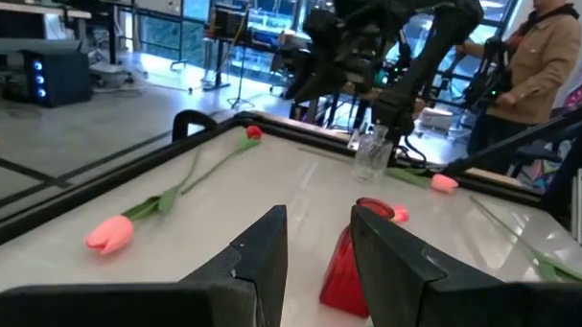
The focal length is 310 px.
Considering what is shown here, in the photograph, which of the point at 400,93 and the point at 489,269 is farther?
the point at 400,93

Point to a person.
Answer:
[543,58]

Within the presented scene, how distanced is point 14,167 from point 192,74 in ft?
11.16

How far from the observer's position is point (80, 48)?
2965 millimetres

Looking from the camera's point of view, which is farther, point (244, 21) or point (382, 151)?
point (244, 21)

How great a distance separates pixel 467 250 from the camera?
0.46 m

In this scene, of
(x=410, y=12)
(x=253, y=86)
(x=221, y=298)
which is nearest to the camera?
(x=221, y=298)

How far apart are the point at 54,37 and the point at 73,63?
1.518ft

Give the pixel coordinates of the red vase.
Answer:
(350, 269)

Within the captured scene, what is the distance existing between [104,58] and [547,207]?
490.1 centimetres

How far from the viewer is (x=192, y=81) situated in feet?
15.04

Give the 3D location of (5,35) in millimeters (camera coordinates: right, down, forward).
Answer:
(-2393, -1075, 2590)

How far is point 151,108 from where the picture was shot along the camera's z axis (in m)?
3.30

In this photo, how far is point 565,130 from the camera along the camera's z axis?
58.9cm

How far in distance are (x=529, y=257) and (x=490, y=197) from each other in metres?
0.21

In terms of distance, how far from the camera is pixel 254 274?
0.200ft

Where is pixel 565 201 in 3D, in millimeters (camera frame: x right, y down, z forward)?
(553, 78, 619)

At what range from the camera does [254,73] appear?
4.65m

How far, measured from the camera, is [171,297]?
0.04 meters
